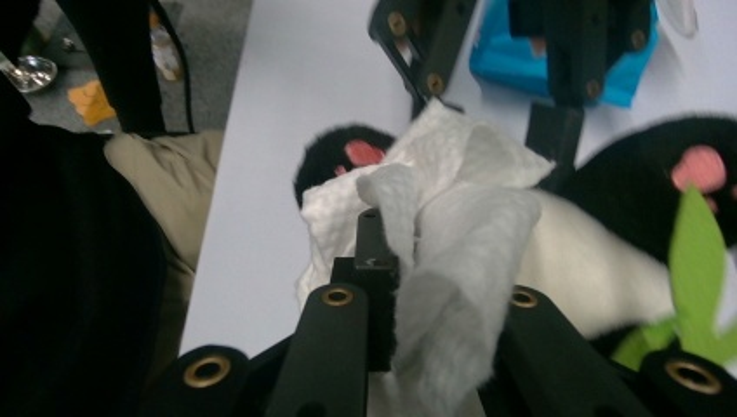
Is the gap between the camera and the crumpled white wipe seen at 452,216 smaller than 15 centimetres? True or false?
true

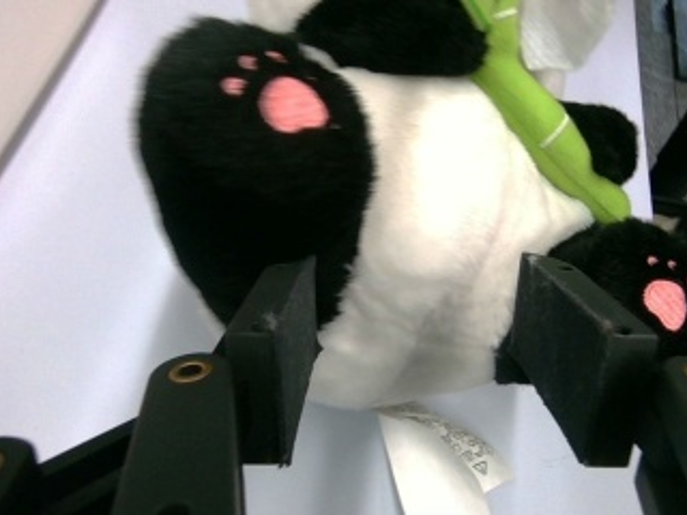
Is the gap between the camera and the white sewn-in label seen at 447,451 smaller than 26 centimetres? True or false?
true

